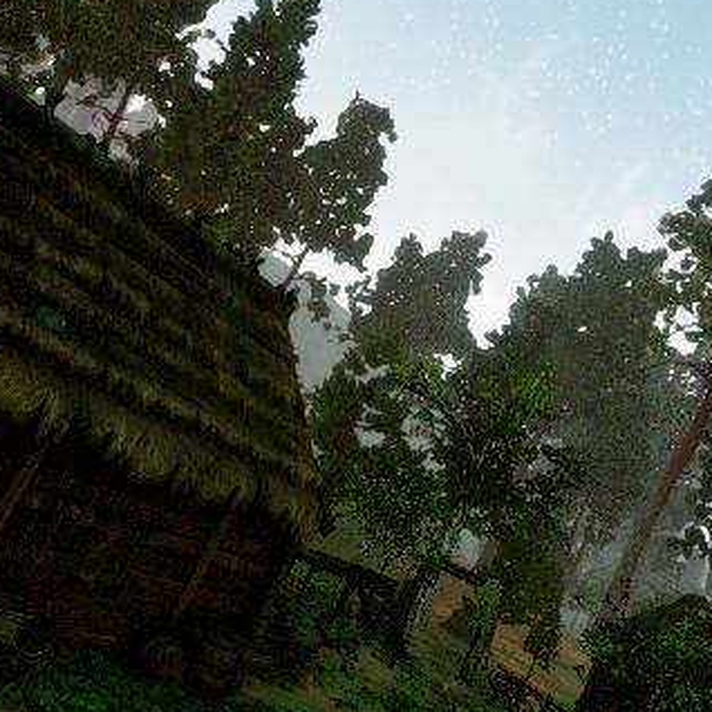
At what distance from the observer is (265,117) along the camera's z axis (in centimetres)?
5383

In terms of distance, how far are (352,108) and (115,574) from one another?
58.1 meters

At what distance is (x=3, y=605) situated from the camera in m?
10.0

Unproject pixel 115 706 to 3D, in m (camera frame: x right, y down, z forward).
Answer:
(-3.42, 4.94, 10.42)

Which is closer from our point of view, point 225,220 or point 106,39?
point 106,39

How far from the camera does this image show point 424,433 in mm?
79075

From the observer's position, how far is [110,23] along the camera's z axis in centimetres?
4626

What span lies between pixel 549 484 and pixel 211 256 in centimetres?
2536

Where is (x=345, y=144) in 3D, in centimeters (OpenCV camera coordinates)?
(-90, -1877, 6228)

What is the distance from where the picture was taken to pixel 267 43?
52.9 metres

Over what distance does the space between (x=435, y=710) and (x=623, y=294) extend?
2414 inches

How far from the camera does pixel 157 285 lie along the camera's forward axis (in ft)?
43.8

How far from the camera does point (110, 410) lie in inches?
426

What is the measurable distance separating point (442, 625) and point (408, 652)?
643 inches

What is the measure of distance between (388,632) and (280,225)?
40769 millimetres

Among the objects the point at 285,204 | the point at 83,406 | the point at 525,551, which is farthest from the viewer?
the point at 285,204

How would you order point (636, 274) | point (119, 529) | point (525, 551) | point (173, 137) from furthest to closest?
point (636, 274), point (173, 137), point (525, 551), point (119, 529)

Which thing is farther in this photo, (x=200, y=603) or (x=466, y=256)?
(x=466, y=256)

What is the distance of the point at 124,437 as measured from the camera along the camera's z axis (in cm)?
1094

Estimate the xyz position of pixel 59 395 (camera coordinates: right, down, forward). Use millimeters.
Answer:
(-4161, 521, 10105)

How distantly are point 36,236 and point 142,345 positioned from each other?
2.42 metres

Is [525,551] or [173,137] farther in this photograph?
[173,137]

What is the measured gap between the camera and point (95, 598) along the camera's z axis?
1172cm
